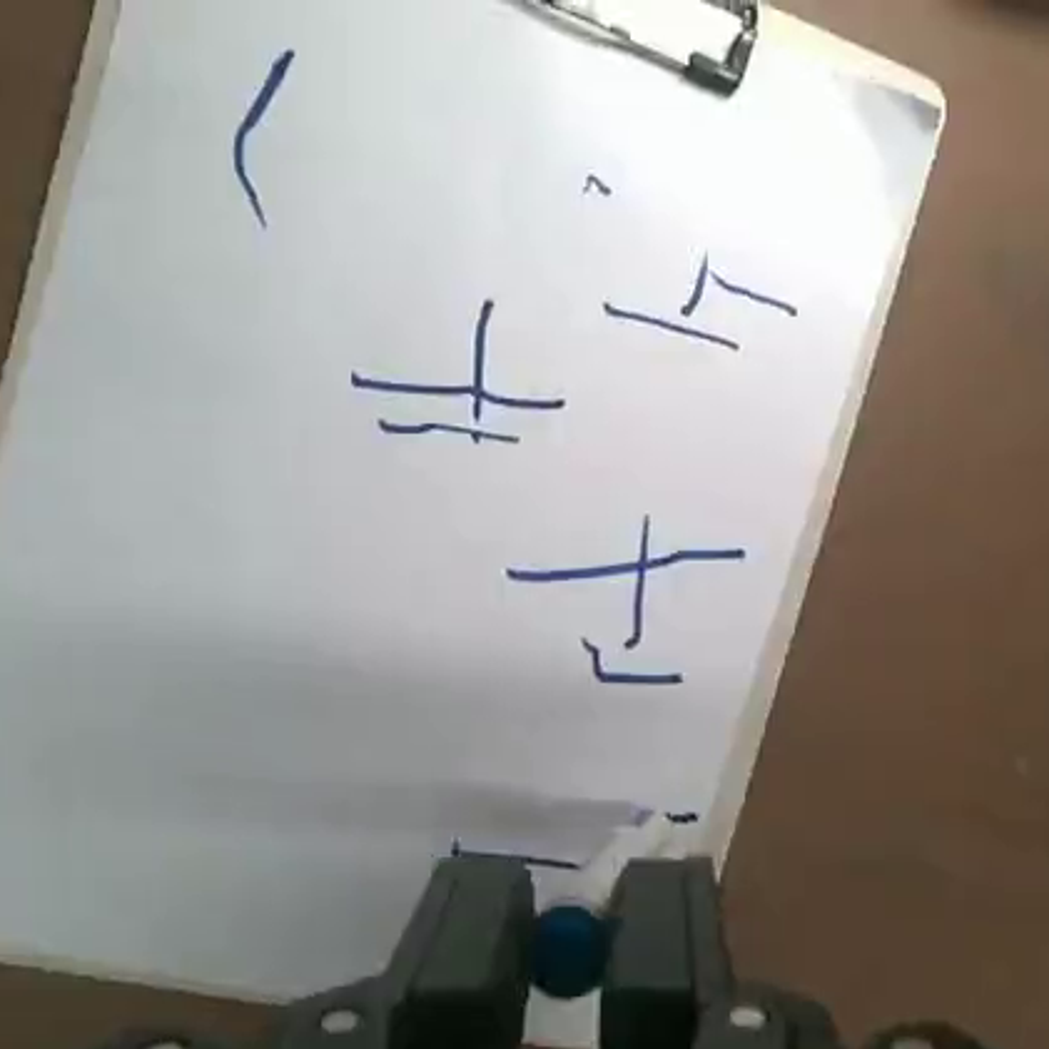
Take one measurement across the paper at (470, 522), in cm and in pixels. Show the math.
Actual size ≈ 21.8 cm
Endpoints: (2, 400), (792, 606)
Size in the image = √((792 - 2)² + (606 - 400)²) = 816 px
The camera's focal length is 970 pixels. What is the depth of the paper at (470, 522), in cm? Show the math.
Distance from the camera = focal length · actual size / size in the image = 970 · 21.8 / 816 = 25.9 cm
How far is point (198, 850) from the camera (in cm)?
26.1
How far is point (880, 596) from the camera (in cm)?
29.7
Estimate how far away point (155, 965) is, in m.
0.262
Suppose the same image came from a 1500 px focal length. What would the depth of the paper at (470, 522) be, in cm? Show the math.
Distance from the camera = focal length · actual size / size in the image = 1500 · 21.8 / 816 = 40.1 cm
